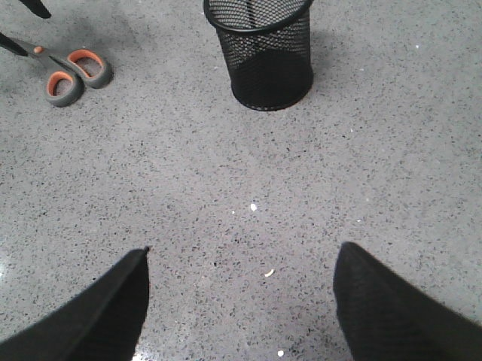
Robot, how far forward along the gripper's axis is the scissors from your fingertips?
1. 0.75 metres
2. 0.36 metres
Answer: 2
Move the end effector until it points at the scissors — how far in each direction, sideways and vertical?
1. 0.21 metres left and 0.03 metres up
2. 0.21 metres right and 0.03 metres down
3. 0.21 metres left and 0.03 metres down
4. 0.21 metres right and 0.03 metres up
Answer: 1
